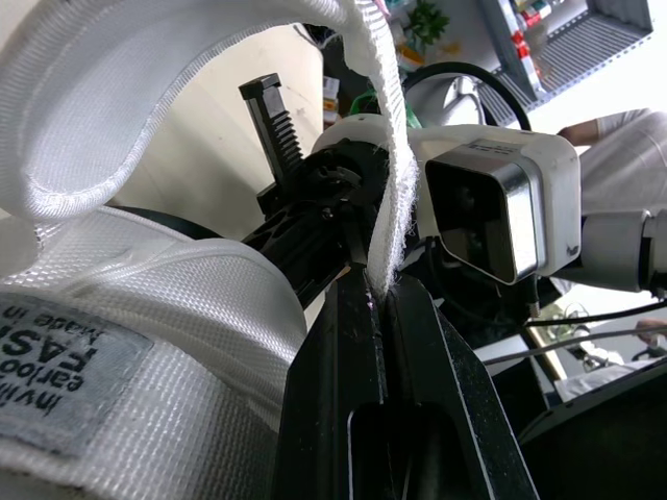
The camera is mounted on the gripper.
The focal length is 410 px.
the spot at <353, 217> observed depth - 15 centimeters
distance between the spot at <372, 334> and the spot at <280, 124> - 13 centimeters
lens-to-spot at <372, 334> distance - 7 centimeters
the spot at <280, 124> depth beyond the spot at <68, 201> - 11 centimeters
the spot at <299, 47>/the spot at <242, 475> farther from lens - the spot at <299, 47>
lens-to-spot at <201, 454> distance - 6 centimeters
